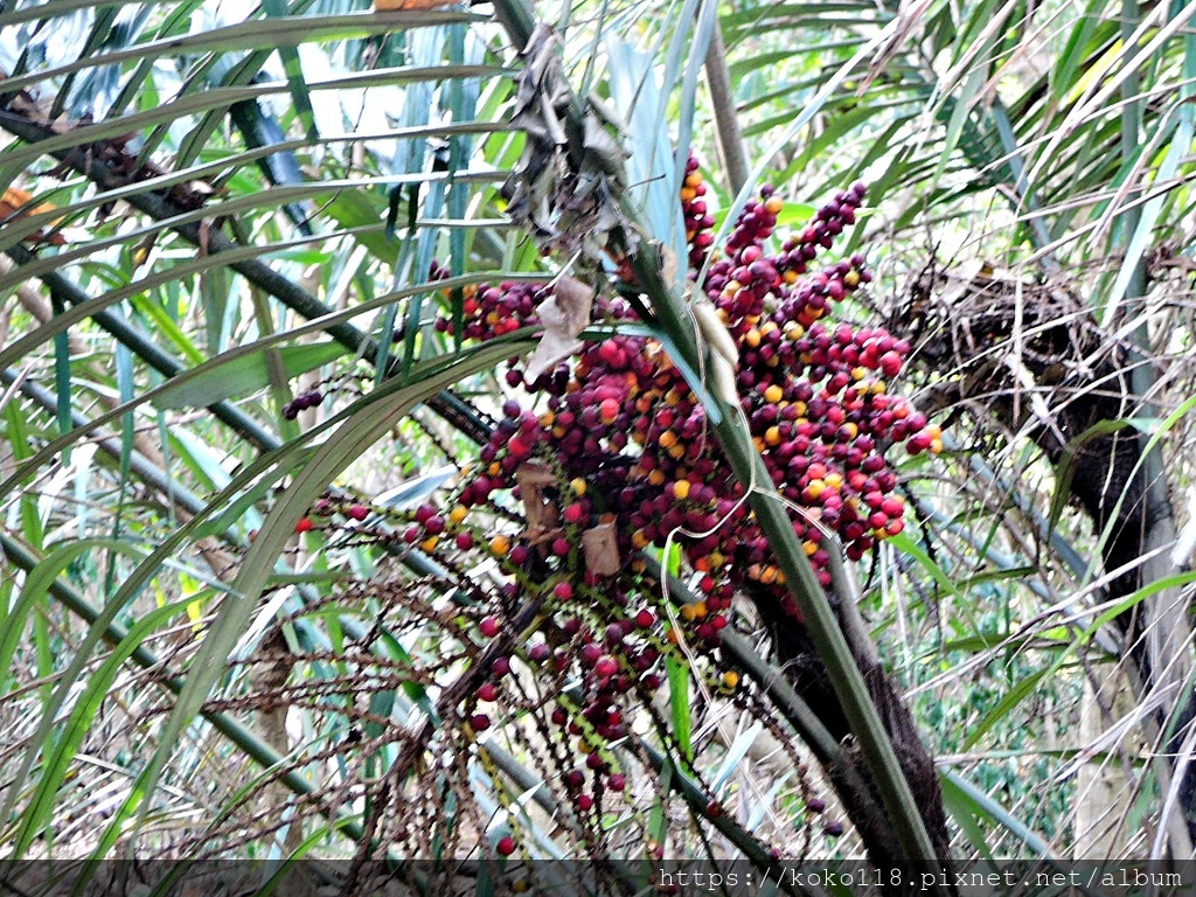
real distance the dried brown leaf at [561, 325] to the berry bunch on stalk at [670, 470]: 0.29 metres
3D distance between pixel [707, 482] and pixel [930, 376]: 0.57 metres
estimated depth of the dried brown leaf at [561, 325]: 1.20 metres
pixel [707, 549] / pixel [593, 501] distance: 0.10 metres
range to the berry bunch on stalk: 1.46 metres
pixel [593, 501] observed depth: 1.48 metres
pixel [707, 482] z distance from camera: 1.47 metres
